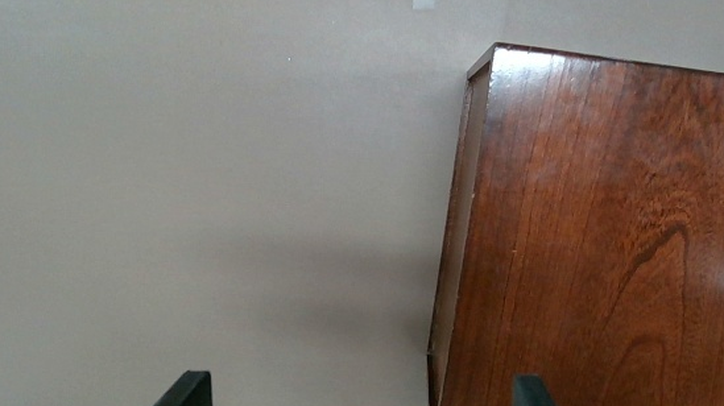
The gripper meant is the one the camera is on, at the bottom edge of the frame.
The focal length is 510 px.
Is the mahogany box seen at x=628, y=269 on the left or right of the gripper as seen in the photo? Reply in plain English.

Right for the mahogany box seen at x=628, y=269.

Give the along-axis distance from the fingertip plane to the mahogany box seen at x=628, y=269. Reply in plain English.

22.0 cm along the approach axis.

